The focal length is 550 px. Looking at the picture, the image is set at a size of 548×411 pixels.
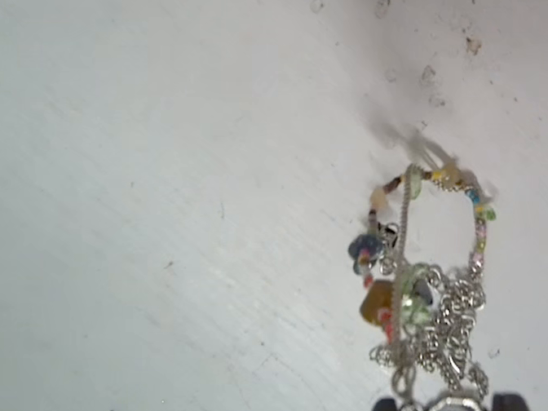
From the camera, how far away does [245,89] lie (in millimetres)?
154

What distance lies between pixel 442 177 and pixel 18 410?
0.139 meters

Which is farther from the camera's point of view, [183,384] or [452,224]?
[183,384]

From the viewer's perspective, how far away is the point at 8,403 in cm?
20.1

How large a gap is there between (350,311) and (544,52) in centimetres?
9.5

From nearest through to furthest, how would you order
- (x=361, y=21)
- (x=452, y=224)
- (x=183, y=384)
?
(x=361, y=21)
(x=452, y=224)
(x=183, y=384)

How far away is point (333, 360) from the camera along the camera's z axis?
18.7cm

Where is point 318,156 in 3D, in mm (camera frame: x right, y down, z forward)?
(13, -13, 160)

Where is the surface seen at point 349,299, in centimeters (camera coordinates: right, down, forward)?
(2.4, 2.7, 17.8)

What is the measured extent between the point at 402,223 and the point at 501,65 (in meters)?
0.052

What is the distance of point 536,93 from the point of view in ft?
0.473

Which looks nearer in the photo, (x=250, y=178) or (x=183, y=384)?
(x=250, y=178)

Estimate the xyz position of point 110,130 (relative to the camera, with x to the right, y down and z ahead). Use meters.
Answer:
(-0.040, -0.020, 0.163)

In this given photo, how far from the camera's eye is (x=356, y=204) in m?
0.164

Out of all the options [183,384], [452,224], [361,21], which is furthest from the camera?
[183,384]

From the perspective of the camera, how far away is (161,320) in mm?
186

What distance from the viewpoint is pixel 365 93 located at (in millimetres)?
151

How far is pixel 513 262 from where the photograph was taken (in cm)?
16.7

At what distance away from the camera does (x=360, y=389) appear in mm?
191

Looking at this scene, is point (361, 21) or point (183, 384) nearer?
point (361, 21)

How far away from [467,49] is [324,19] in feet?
0.131

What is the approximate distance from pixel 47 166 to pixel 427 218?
4.03 inches
